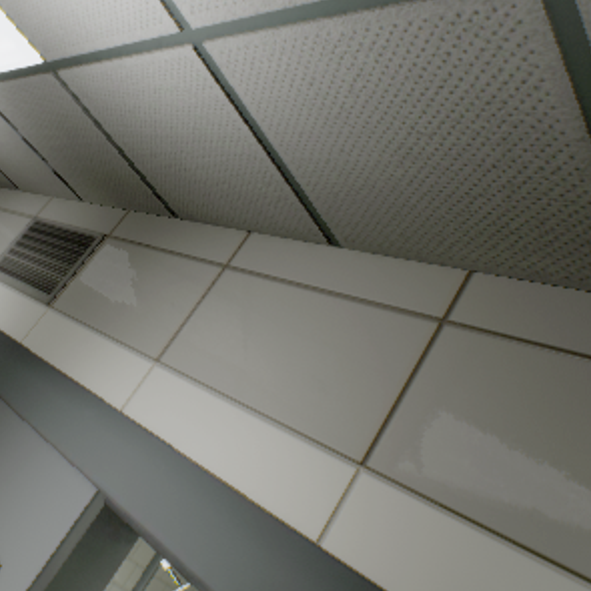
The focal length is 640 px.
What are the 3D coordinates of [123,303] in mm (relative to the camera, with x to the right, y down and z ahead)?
(-815, 36, 2930)

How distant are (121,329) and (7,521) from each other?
2.93 ft

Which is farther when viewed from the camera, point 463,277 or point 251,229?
point 251,229

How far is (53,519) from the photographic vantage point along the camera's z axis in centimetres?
219

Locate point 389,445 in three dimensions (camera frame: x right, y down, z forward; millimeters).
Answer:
(231, 395, 1909)

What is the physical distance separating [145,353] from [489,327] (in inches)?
52.2

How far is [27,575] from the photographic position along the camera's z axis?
6.86ft

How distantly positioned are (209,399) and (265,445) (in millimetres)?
319

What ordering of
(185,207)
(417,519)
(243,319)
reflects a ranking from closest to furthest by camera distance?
(417,519) → (243,319) → (185,207)

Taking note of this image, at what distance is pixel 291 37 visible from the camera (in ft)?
5.25

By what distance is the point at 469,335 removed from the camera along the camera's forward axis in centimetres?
201

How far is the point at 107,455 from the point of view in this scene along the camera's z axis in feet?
7.18

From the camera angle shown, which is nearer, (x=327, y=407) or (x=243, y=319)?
(x=327, y=407)

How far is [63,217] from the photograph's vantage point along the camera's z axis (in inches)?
151

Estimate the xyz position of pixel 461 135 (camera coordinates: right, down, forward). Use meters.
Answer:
(0.38, -0.39, 1.62)

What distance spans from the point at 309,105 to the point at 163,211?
4.98 ft

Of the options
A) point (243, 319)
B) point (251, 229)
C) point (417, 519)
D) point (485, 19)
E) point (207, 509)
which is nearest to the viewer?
point (485, 19)

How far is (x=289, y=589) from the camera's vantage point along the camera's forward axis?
1646 mm

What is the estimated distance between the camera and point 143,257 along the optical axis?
3.09 meters

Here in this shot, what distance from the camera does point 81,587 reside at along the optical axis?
2.22 m

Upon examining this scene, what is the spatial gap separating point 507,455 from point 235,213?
1399 millimetres

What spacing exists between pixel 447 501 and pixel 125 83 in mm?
1682

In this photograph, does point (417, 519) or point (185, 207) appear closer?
point (417, 519)
